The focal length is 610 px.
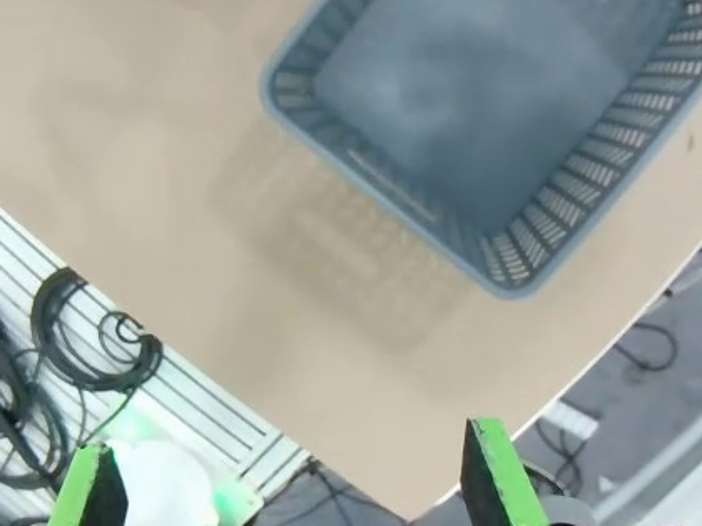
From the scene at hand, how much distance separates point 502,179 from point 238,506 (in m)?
0.558

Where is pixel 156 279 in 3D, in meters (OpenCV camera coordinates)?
(-0.179, 0.015, 0.541)

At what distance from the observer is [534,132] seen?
473 millimetres

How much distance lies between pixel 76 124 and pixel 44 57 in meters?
0.073

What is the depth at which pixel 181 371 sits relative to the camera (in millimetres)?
724

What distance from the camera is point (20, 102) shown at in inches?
19.84

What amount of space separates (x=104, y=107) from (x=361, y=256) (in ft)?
0.869

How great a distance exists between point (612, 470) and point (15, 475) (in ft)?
4.948

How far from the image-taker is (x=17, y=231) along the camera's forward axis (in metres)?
0.696

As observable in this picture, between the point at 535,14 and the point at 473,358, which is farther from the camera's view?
the point at 473,358

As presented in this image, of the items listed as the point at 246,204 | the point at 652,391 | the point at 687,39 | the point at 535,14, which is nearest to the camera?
the point at 687,39

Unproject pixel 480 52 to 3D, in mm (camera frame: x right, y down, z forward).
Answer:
(104, -168, 460)

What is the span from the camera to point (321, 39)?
400mm

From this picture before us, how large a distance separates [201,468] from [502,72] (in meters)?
0.601

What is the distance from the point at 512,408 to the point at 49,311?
566mm

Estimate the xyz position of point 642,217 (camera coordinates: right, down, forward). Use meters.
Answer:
(0.254, -0.041, 0.489)

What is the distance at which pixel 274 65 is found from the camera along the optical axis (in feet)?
1.170

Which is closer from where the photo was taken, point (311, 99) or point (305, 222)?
point (311, 99)

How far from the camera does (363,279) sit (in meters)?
0.525

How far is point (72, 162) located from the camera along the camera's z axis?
1.695 ft

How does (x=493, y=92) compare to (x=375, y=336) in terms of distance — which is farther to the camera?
(x=375, y=336)

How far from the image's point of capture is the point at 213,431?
0.746 m

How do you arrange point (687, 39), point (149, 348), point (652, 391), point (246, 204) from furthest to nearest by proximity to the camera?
point (652, 391) → point (149, 348) → point (246, 204) → point (687, 39)
